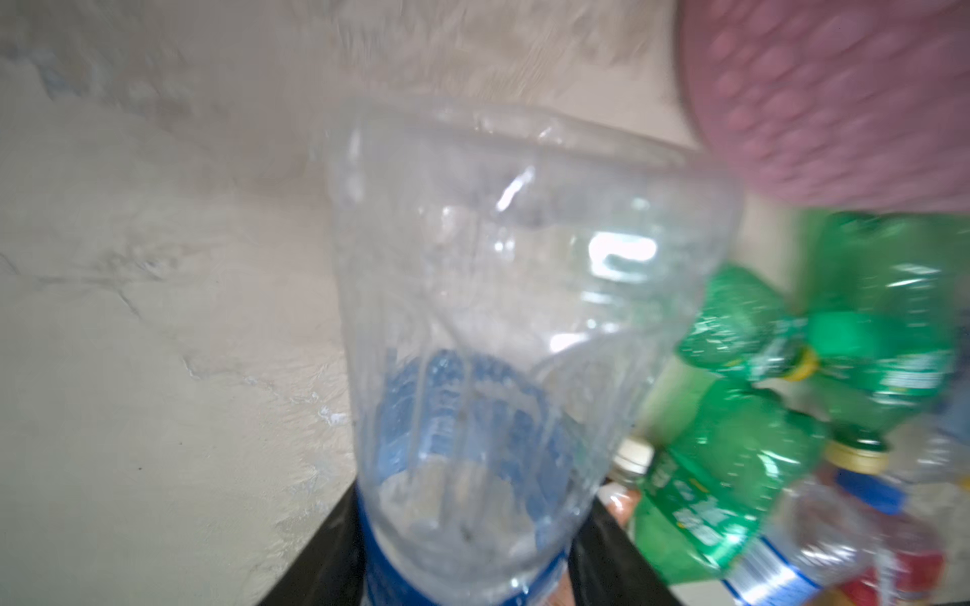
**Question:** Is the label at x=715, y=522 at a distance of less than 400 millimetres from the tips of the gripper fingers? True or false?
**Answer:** True

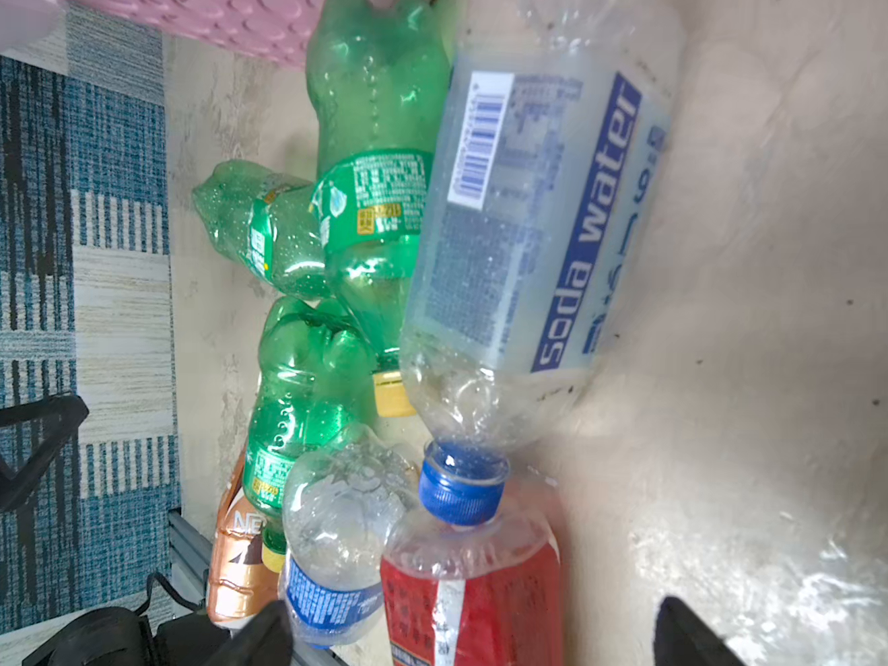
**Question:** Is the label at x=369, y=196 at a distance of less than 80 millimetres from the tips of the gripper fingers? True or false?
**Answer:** False

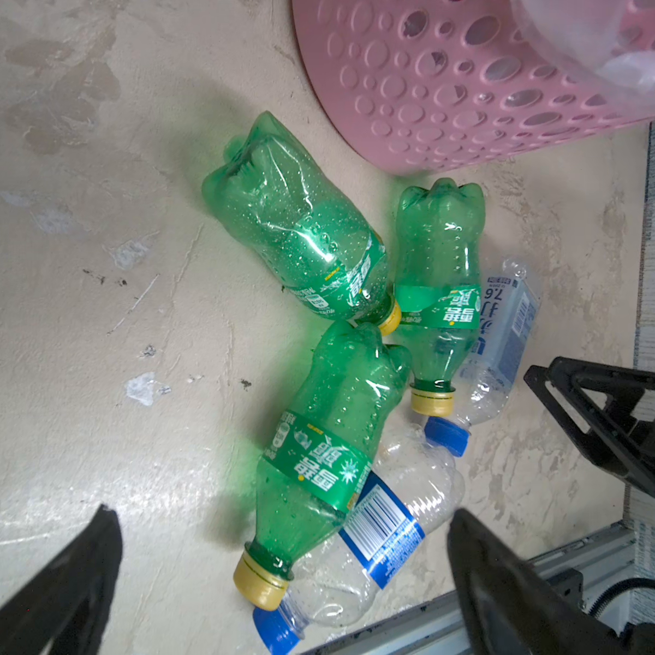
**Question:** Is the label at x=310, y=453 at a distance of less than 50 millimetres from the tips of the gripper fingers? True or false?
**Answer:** False

